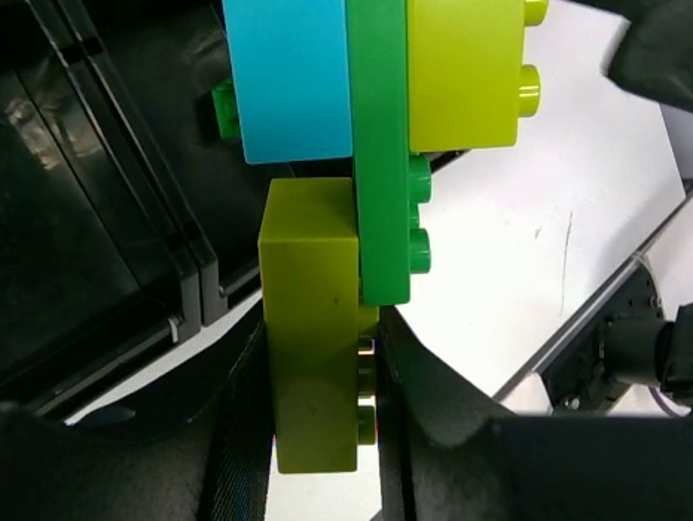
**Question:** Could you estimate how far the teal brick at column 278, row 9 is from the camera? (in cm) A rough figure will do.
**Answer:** 9 cm.

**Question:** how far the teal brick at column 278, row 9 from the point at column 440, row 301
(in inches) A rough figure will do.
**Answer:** 15 in.

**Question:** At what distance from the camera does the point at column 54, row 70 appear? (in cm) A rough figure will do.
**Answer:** 24 cm.

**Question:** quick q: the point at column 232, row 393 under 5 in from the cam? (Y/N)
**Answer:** Y.

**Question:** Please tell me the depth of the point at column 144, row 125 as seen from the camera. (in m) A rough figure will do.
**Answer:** 0.25 m.

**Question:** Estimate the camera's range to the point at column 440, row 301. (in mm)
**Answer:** 452 mm.

